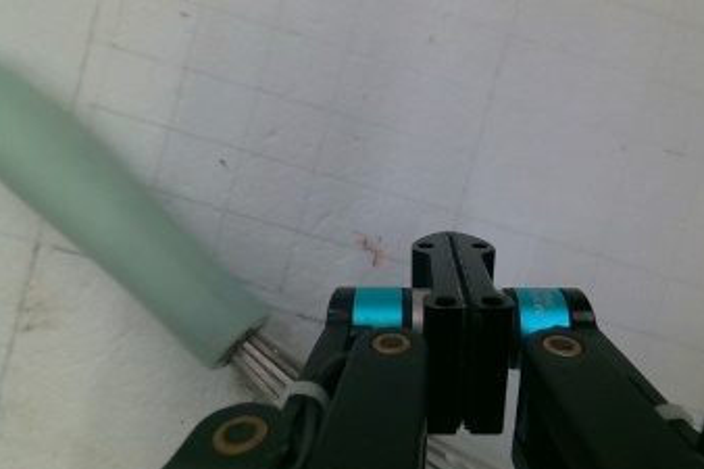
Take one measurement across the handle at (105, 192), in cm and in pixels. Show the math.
Physical span ≈ 2.6 cm
Edge pixels: (65, 236), (127, 168)
Span in the image = sqrt((127 - 65)^2 + (236 - 168)^2) = 92 px
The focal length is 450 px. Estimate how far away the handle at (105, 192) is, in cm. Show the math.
Depth = focal length * physical span / span in the image = 450 * 2.6 / 92 = 12.7 cm
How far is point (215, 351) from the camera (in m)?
0.12
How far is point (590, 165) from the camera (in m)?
0.14
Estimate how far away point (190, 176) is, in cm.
14.1
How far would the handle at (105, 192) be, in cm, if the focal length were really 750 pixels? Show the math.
Depth = focal length * physical span / span in the image = 750 * 2.6 / 92 = 21.2 cm
